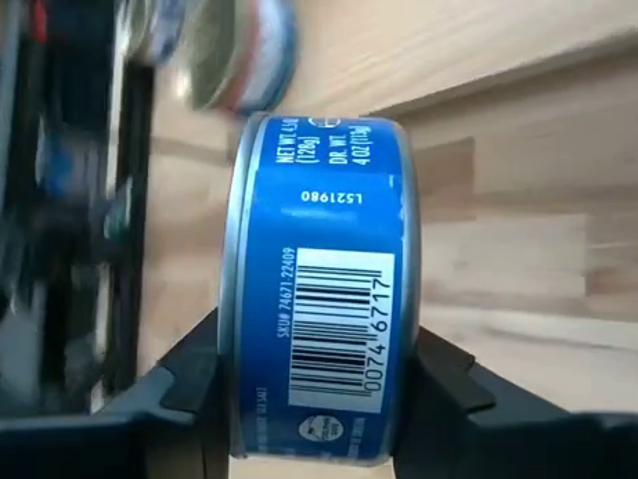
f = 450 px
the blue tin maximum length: 6.9 cm
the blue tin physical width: 3.4 cm
